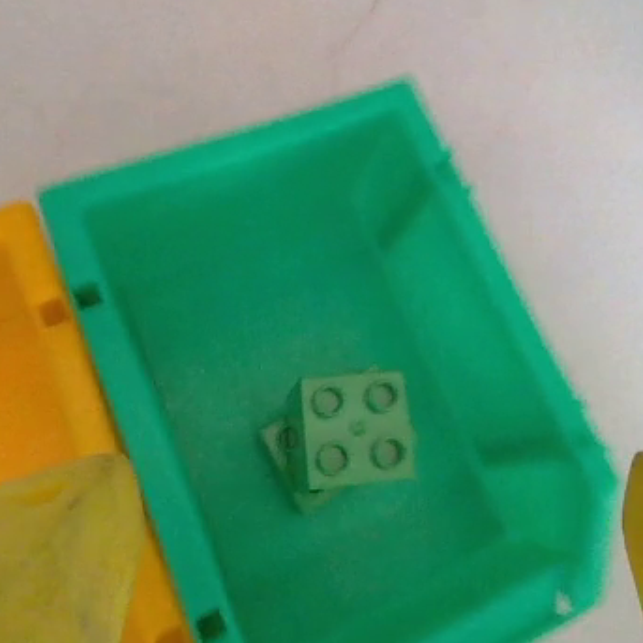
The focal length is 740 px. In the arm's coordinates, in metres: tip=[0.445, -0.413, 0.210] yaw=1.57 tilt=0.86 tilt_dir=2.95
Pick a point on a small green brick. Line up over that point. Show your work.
Small green brick: at (351, 430)
Spot straight below the gripper: (271, 514)
Offset right in the image ≈ 0.019 m
Offset up in the image ≈ 0.022 m
Image right, in the arm's axes = (cos(yaw), sin(yaw)) = (cos(1.57), sin(1.57)) = (0.001, 1.000)
Image up, in the arm's axes = (-sin(yaw), cos(yaw)) = (-1.000, 0.001)
Move = offset right × image right + offset up × image up = 0.019 × (0.001, 1.000) + 0.022 × (-1.000, 0.001) = (-0.022, 0.019) m
Goal = tip + move = (0.445, -0.413) + (-0.022, 0.019) = (0.423, -0.394) m
Length of the move = √((-0.022)² + 0.019²) = 0.029 m
Already lined up (within 0.02 m)? 0.029 ≥ 0.02, so no
